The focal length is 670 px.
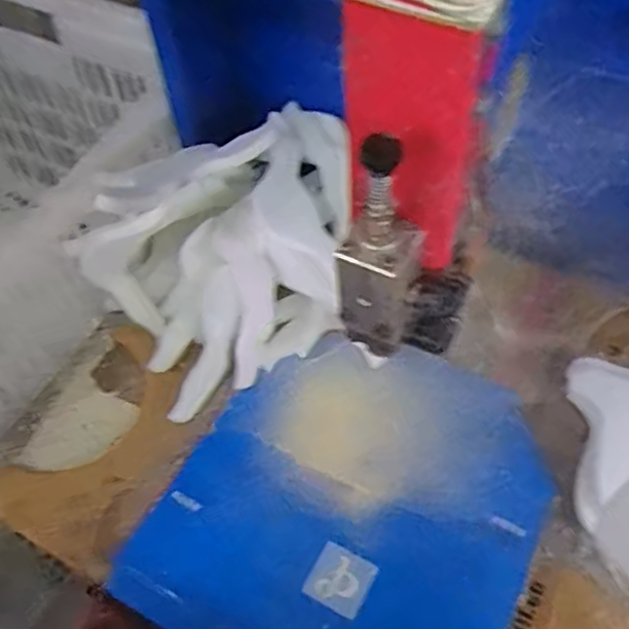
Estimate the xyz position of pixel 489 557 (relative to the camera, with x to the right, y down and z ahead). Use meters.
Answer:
(0.141, 0.196, 0.541)

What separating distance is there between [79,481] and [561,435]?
1.431 ft

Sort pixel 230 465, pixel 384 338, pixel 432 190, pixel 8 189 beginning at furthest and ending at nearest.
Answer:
1. pixel 8 189
2. pixel 230 465
3. pixel 384 338
4. pixel 432 190

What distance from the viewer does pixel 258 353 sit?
0.65 metres

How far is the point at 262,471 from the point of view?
0.59 metres

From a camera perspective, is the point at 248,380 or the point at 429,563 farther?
the point at 248,380

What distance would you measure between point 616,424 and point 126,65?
0.64 metres

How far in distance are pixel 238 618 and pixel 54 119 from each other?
736 millimetres

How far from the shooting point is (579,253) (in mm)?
673

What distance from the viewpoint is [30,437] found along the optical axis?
645 millimetres

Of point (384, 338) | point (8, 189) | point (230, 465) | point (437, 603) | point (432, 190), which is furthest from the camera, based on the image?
point (8, 189)

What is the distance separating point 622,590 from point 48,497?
48.4 centimetres

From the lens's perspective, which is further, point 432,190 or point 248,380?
point 248,380

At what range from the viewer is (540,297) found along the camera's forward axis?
68.5 centimetres

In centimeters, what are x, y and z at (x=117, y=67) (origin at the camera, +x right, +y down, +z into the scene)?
(-23.1, -29.0, 78.7)

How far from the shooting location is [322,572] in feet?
1.78

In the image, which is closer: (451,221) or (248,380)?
(451,221)

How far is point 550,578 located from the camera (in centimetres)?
52.9

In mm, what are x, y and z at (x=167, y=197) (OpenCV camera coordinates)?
(-131, -103, 596)

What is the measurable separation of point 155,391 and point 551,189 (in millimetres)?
427

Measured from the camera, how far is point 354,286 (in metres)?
0.35

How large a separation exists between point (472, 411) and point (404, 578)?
16.0 centimetres

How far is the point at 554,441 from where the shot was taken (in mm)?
601
